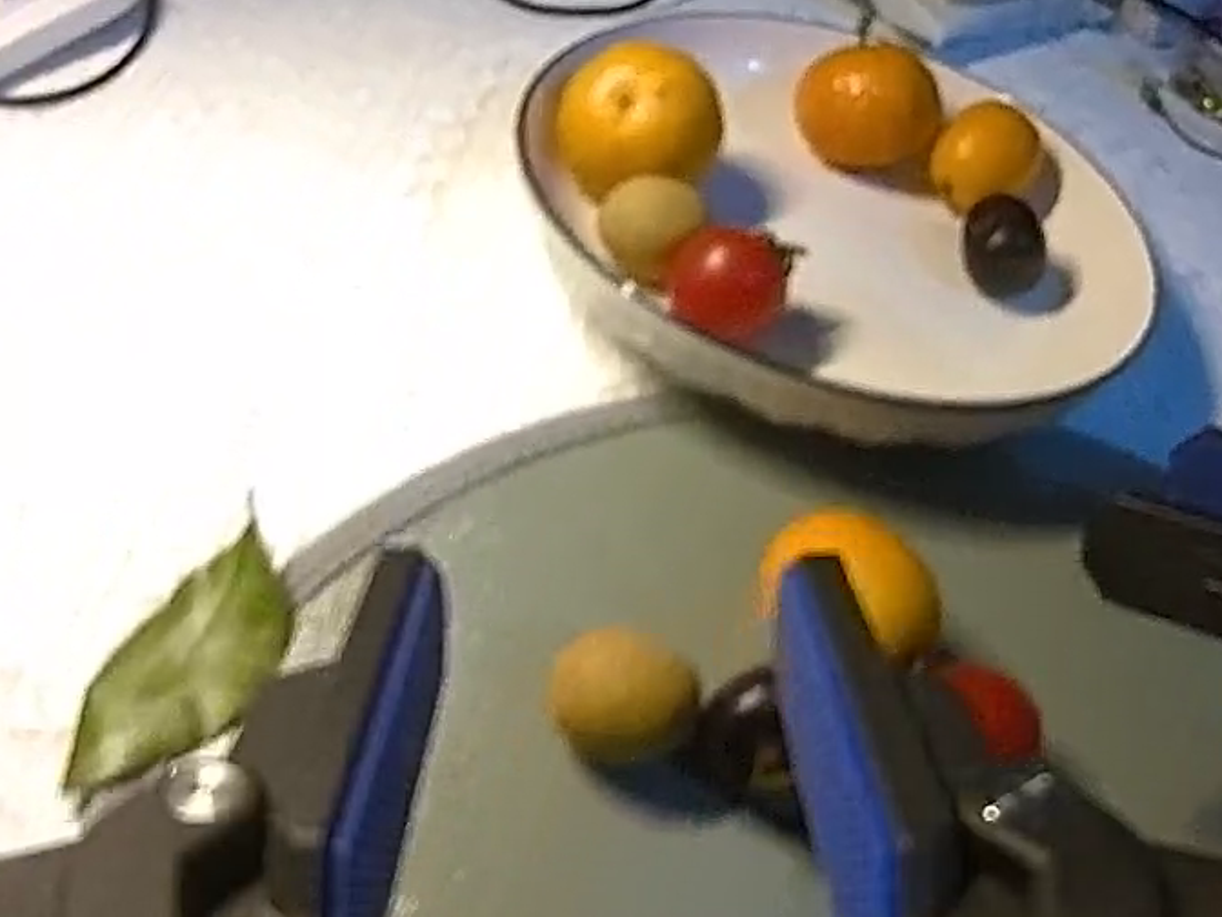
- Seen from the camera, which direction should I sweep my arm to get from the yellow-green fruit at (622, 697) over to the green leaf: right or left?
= left
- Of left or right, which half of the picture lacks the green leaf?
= right
